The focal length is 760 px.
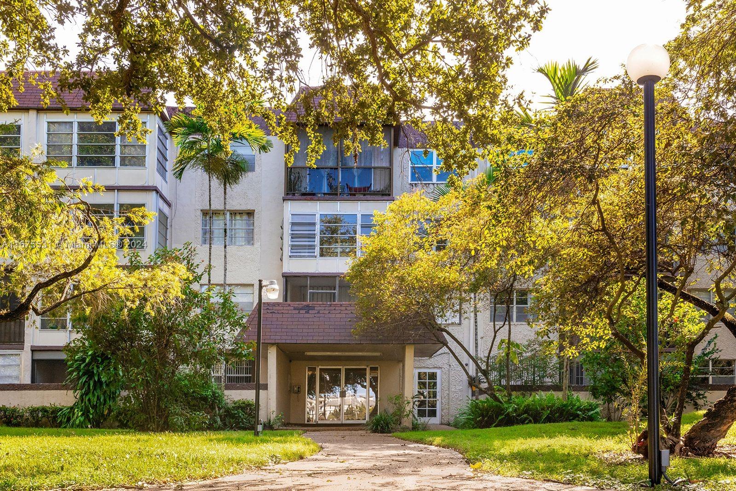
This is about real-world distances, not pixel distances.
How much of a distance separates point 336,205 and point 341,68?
17975mm

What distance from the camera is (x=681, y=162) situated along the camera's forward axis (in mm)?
9734

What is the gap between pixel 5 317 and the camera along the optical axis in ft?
42.6

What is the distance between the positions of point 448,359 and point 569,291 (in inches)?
692

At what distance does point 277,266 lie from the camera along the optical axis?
2992 cm

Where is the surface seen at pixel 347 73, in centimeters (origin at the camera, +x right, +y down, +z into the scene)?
(-30, -242, 1079)

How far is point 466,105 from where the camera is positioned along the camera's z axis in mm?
10094

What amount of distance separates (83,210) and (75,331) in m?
7.26

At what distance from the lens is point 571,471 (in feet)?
33.2

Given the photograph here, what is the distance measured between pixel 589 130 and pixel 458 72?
2236 millimetres

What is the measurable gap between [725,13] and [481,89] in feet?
11.1

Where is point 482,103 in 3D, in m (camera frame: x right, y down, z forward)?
(1.49, -1.85, 9.98)

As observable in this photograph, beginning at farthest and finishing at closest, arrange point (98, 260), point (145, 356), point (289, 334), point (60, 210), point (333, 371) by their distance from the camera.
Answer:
1. point (333, 371)
2. point (289, 334)
3. point (145, 356)
4. point (98, 260)
5. point (60, 210)

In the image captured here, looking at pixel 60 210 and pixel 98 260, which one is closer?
pixel 60 210

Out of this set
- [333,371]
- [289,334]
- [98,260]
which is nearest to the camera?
[98,260]

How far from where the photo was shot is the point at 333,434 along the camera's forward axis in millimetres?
21031

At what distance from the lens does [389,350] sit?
26.3 m

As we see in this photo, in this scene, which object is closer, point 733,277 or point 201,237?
point 733,277

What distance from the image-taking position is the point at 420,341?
2328 cm

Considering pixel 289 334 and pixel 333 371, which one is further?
pixel 333 371

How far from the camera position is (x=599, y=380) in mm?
21641

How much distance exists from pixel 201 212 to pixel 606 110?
71.9ft

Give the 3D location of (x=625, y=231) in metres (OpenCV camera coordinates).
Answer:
(4.00, -0.22, 11.89)
